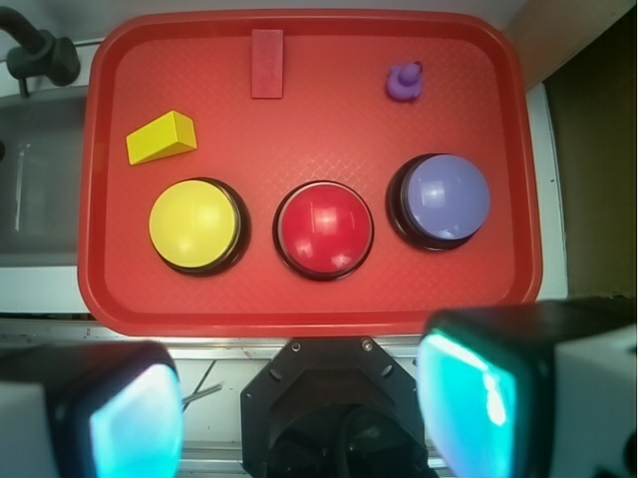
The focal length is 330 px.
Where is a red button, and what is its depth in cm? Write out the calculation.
Position in the image: (323, 228)
Edges: (302, 186), (346, 274)
Span in the image = √((346 - 302)² + (274 - 186)²) = 98 px
True span ≈ 8.0 cm
Distance = focal length × true span / span in the image = 330 × 8.0 / 98 = 26.9 cm
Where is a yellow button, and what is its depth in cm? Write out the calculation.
Position in the image: (193, 224)
Edges: (173, 185), (213, 263)
Span in the image = √((213 - 173)² + (263 - 185)²) = 88 px
True span ≈ 7.1 cm
Distance = focal length × true span / span in the image = 330 × 7.1 / 88 = 26.6 cm
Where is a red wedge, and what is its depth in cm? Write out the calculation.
Position in the image: (266, 63)
Edges: (267, 30), (267, 98)
Span in the image = 98 - 30 = 68 px
True span ≈ 6.1 cm
Distance = focal length × true span / span in the image = 330 × 6.1 / 68 = 29.6 cm
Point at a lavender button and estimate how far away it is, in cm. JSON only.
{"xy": [442, 197], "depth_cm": 26.6}
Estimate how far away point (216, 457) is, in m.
0.29
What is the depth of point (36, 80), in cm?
30.9
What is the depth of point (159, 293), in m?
0.29
